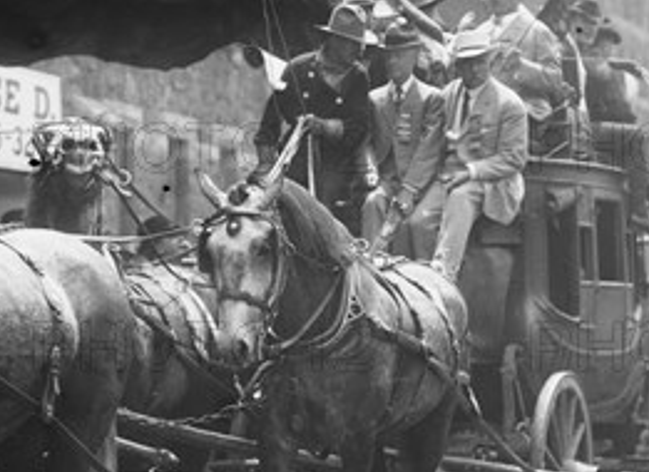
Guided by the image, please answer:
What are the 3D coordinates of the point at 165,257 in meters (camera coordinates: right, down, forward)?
(-0.92, 0.12, 9.91)

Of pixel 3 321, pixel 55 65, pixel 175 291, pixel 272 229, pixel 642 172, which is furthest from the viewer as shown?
pixel 55 65

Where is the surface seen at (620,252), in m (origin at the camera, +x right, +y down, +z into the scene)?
(2.07, 0.11, 12.09)

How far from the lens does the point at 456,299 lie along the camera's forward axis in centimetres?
996

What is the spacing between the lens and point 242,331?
7472 mm

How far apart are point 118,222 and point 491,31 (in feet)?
25.6

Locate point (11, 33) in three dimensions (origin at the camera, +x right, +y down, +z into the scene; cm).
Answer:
(-192, -124, 1051)

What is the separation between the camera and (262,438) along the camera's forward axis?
8.30 m

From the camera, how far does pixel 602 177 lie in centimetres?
1176

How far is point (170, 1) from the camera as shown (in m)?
10.4

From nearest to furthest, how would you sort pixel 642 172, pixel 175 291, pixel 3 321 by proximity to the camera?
pixel 3 321, pixel 175 291, pixel 642 172

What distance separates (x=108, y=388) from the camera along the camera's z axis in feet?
23.3

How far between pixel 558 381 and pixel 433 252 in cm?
112

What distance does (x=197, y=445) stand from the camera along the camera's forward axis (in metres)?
9.02

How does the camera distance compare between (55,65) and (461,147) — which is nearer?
(461,147)

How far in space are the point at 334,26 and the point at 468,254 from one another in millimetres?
1764

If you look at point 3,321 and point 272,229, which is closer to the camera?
point 3,321

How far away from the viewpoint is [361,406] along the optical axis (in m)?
8.58

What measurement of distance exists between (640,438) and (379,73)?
10.3ft

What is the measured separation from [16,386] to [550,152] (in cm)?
601

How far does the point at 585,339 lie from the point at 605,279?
2.42ft

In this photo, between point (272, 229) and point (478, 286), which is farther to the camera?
point (478, 286)

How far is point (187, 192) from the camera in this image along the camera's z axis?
18662 millimetres
